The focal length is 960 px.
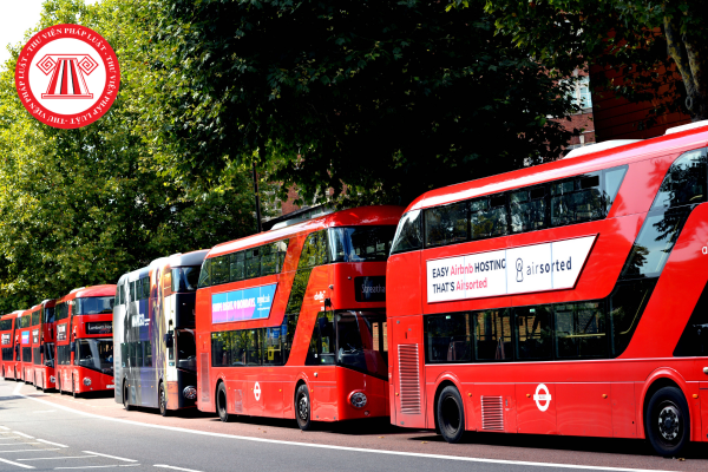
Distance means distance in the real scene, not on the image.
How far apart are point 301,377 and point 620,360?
878 centimetres

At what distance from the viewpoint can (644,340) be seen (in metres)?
11.6

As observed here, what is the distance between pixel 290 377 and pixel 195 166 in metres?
5.41

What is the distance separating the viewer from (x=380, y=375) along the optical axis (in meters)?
18.1

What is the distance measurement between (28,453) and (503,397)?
7846mm

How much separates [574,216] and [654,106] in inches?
458

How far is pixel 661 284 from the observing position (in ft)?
37.1

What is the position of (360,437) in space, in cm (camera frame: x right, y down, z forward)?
(12, 368, 1756)

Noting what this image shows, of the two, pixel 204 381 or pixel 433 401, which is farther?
pixel 204 381

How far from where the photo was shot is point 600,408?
1223cm

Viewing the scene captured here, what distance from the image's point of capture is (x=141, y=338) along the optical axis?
29.3 meters

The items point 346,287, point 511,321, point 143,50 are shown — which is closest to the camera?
point 511,321

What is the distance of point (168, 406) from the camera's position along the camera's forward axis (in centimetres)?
2678

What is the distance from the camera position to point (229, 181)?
2433 cm

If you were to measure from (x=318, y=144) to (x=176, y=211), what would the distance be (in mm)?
23284

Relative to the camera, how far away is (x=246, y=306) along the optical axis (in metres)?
21.9

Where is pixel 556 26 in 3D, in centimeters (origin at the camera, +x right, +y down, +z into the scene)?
(392, -406, 1862)

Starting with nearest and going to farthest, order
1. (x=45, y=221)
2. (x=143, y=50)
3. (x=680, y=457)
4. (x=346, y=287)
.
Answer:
(x=680, y=457) < (x=346, y=287) < (x=143, y=50) < (x=45, y=221)

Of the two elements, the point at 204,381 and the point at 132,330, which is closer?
the point at 204,381

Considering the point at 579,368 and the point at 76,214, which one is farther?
the point at 76,214

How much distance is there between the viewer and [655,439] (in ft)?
37.6

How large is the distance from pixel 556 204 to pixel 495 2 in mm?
5548

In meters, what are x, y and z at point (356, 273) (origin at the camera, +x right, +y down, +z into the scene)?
(0.06, 0.70, 18.12)
